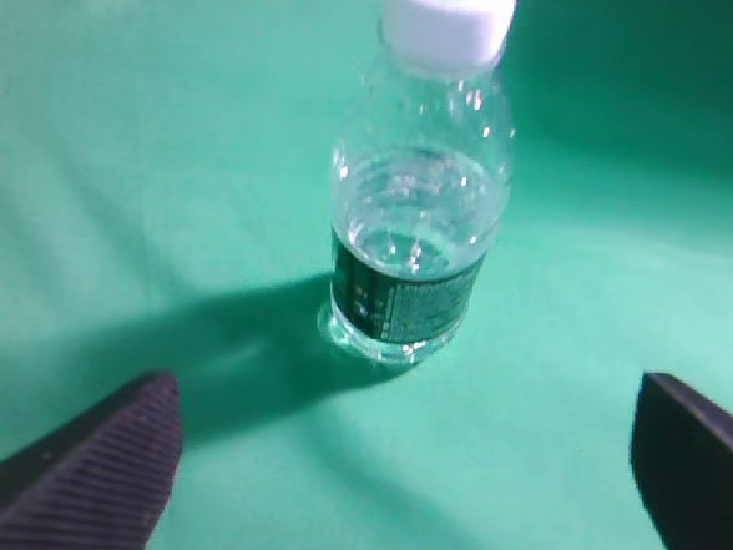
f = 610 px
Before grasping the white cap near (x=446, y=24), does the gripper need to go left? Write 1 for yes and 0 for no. 0
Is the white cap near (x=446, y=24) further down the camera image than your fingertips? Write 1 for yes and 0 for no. 0.
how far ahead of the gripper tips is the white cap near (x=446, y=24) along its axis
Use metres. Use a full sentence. The approach-axis offset between the TCP and the white cap near (x=446, y=24) is 0.076m.
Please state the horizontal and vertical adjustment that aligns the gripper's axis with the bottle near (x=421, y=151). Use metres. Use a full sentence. Aligning the claw with the bottle near (x=421, y=151) in the gripper frame takes 0.004m to the right and 0.035m up.
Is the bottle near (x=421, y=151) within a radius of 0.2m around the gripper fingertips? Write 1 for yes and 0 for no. 1
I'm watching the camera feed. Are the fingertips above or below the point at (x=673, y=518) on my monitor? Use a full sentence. In the image, the fingertips are above the point at (x=673, y=518).
